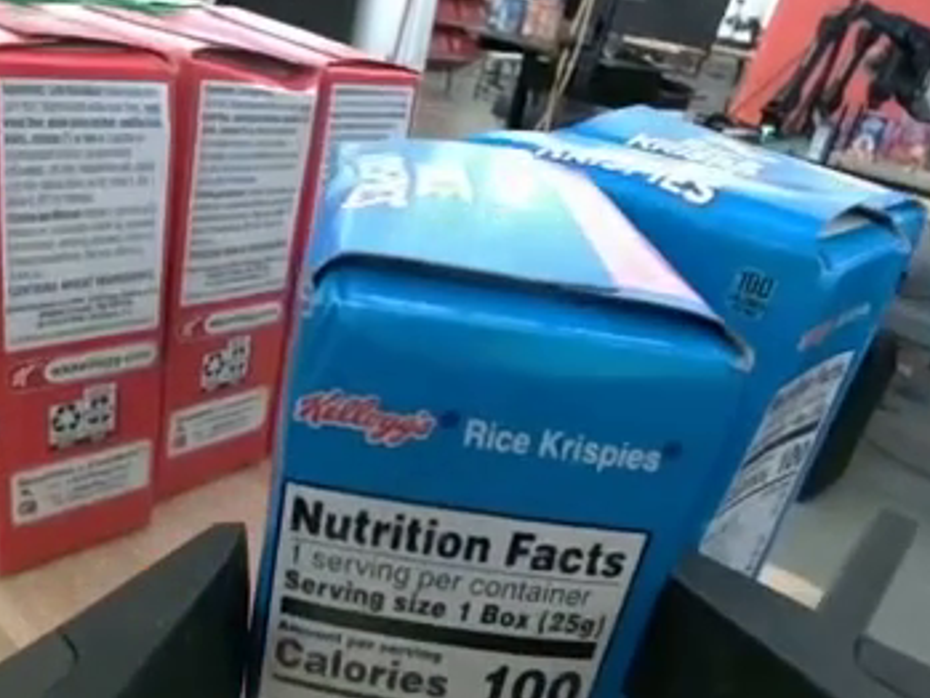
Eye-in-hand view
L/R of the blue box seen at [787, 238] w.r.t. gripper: right
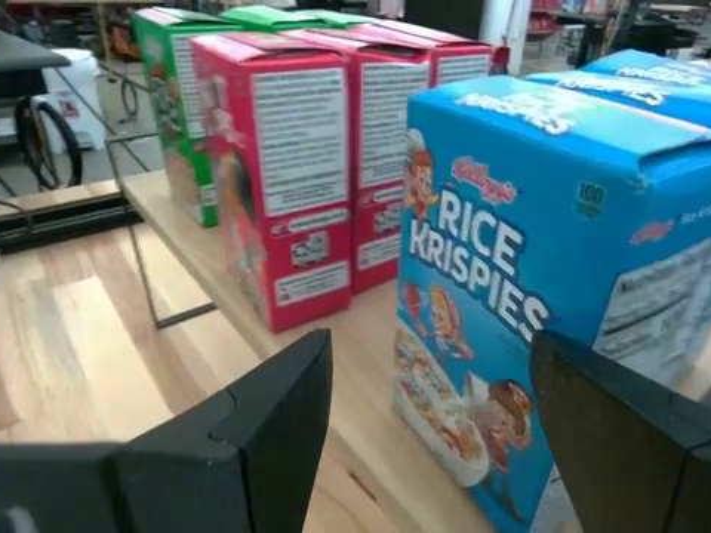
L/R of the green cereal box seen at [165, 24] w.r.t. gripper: left
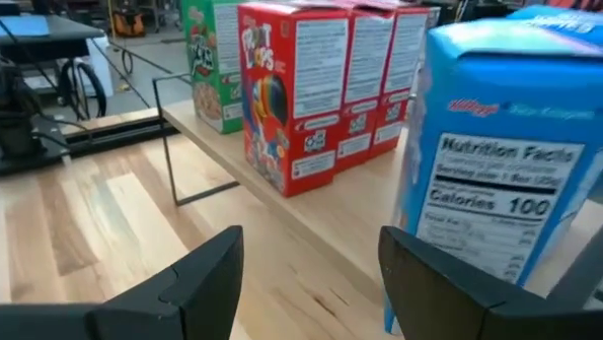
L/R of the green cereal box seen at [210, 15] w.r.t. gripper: left
